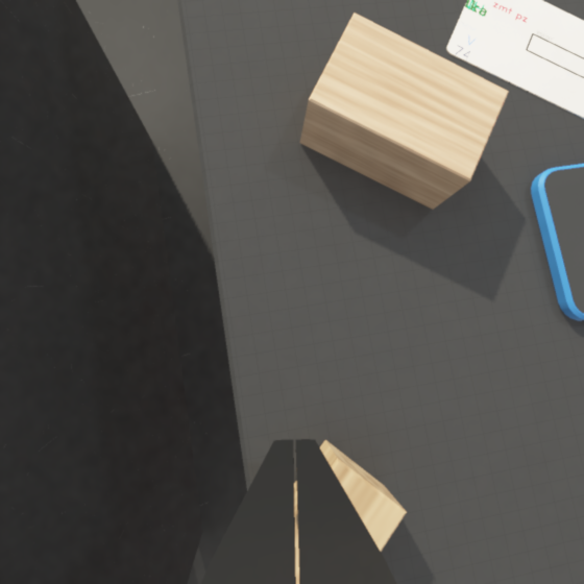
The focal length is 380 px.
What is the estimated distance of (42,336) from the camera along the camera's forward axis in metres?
0.37

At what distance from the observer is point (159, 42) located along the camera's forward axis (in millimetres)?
1075

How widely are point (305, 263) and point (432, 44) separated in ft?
0.45

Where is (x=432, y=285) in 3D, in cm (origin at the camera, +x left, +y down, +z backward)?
(-6.7, -0.3, -18.3)

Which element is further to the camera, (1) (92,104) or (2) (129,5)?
(2) (129,5)

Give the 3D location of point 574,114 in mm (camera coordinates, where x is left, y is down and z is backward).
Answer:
(-149, -94, -201)

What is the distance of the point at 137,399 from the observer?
1.992 feet

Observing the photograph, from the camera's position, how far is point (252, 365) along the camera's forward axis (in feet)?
0.56

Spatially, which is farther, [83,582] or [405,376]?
[83,582]

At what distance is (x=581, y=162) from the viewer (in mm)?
198

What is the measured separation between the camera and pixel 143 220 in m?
0.81

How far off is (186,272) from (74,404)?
0.62 m

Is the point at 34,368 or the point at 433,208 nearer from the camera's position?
the point at 433,208

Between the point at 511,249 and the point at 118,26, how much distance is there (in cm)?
129.0

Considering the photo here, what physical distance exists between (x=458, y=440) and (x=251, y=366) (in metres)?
0.10

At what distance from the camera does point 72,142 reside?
509mm

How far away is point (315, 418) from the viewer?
0.17m
